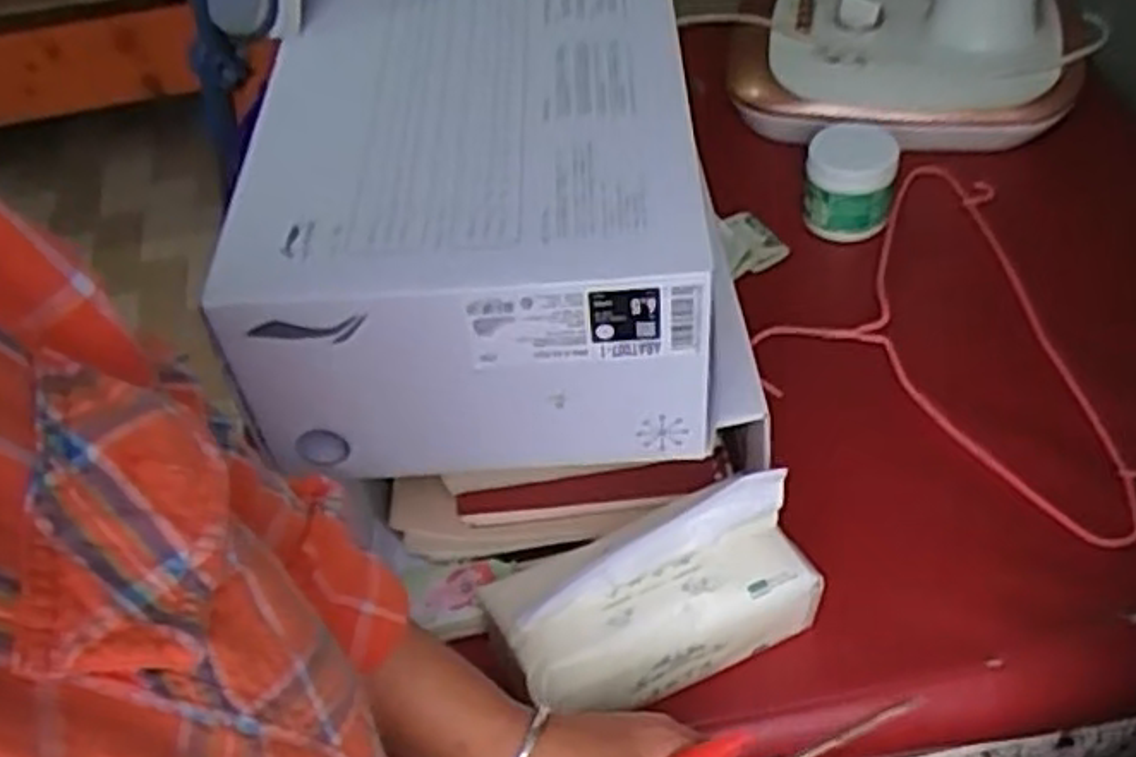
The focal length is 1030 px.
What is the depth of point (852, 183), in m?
0.820
